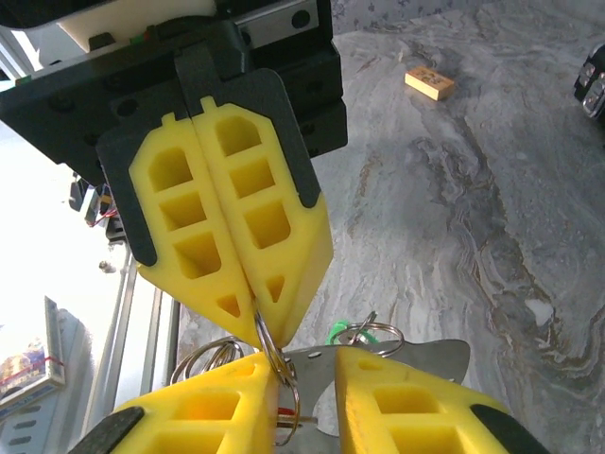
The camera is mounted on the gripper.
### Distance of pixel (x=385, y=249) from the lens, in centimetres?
34.0 cm

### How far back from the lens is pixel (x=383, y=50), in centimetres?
56.2 cm

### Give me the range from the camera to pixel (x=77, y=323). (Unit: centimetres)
33.7 cm

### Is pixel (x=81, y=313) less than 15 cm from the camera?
no

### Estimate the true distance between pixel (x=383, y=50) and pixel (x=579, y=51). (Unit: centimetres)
25.9 cm

